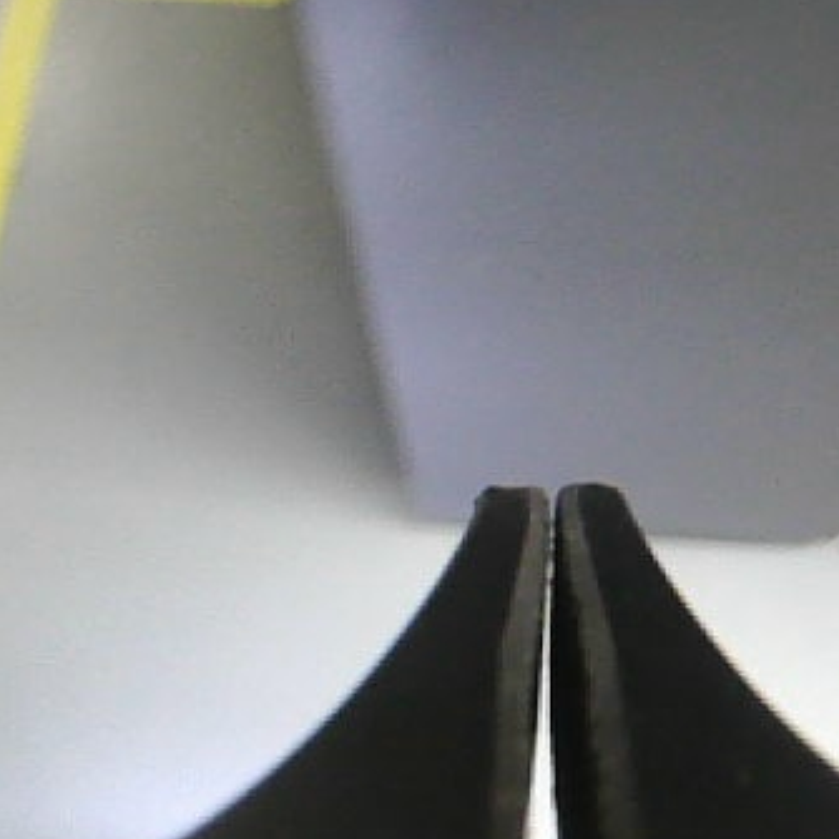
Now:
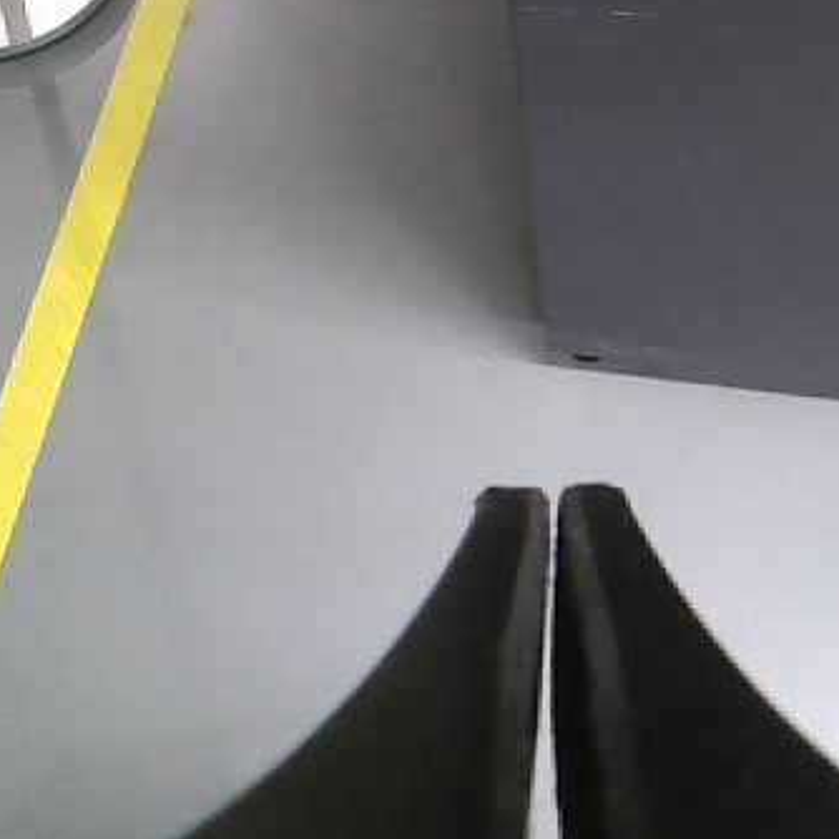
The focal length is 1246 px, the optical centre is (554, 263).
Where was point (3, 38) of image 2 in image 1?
out of view
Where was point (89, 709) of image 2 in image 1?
out of view
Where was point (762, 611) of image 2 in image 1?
hidden
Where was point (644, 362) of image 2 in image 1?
hidden
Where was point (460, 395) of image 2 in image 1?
[325, 567]
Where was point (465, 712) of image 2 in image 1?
on the gripper
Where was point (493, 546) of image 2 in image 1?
on the gripper
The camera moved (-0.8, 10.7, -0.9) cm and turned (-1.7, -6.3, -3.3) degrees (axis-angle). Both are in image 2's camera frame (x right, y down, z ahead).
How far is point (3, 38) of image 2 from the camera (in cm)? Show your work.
Match in image 1: out of view, so can't triangulate
Estimated depth ≈ 132.9 cm
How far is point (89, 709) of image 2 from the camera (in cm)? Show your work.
Match in image 1: out of view, so can't triangulate
Estimated depth ≈ 106.2 cm
